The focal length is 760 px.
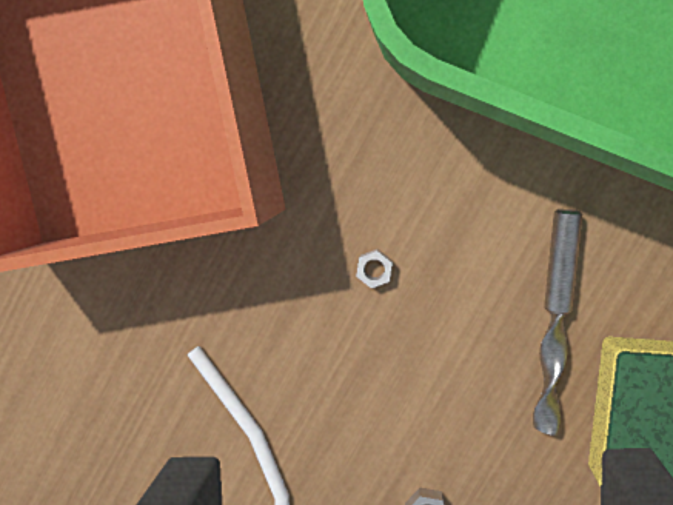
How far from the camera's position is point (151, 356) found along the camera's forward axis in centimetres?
31.5

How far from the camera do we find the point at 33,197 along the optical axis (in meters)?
0.306

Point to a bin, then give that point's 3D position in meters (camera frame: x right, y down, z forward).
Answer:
[73, 62], at (-0.097, -0.071, 0.297)

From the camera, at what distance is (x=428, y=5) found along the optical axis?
28.1cm

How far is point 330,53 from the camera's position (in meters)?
0.290

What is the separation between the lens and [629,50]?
0.276m

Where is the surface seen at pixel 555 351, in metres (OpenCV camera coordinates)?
(0.086, 0.039, 0.291)

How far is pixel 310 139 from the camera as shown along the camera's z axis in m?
0.295

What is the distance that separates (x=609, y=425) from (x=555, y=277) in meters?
0.059

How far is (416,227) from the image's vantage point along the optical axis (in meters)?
0.297

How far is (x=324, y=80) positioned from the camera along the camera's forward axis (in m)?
0.292

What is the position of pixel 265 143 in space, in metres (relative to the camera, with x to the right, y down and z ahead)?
(-0.025, -0.040, 0.284)

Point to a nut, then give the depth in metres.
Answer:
(370, 279), 0.295 metres
